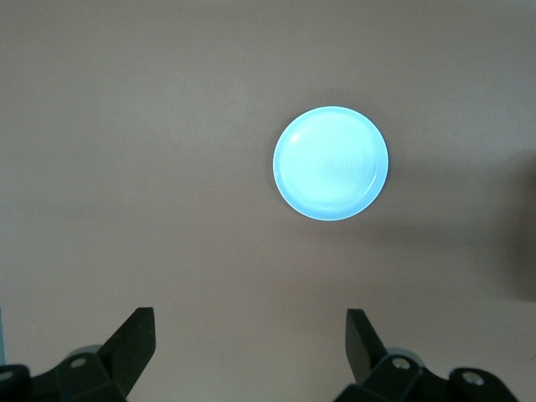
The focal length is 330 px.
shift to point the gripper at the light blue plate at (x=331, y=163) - 4in right, 4in up
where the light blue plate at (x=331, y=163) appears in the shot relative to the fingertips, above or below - above
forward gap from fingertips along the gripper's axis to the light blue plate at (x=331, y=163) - 15in
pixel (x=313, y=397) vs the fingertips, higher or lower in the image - lower
